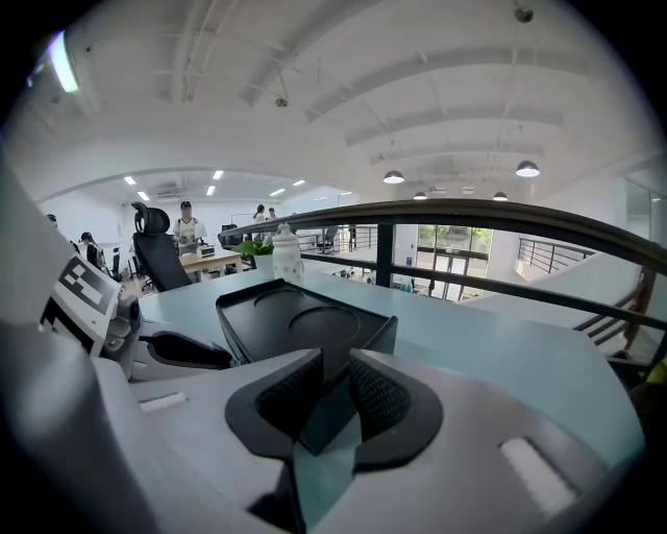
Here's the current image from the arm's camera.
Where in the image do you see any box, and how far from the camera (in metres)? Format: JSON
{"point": [303, 328], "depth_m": 0.19}
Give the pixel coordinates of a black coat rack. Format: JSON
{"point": null}
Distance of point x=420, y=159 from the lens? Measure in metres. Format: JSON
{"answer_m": 4.30}
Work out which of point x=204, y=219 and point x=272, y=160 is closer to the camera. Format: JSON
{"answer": "point x=272, y=160"}
